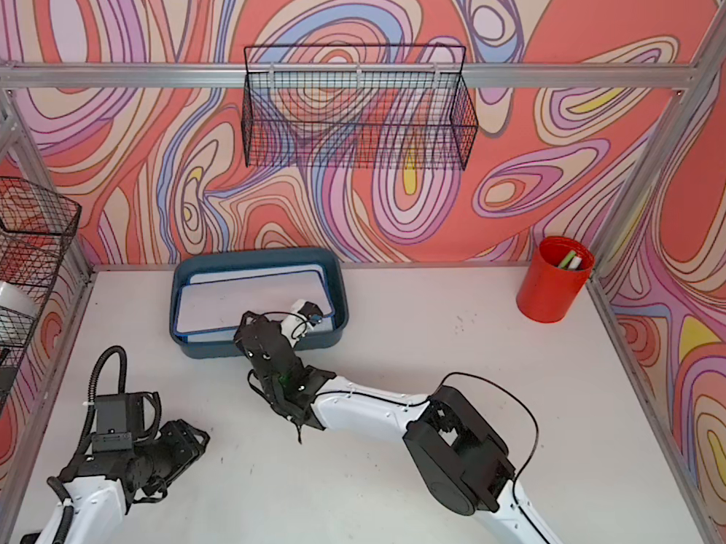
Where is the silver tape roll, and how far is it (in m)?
(10, 308), 0.710 m
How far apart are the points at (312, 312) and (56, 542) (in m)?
0.518
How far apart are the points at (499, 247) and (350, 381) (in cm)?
66.8
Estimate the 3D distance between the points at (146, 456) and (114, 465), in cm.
11.1
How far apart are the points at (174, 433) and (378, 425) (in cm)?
30.9
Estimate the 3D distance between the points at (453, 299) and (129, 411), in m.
0.742
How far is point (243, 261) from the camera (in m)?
1.205
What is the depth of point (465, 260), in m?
1.254
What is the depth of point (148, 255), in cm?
124.6
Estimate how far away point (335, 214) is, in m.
1.173
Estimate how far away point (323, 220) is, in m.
1.175
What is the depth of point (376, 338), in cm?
110.8
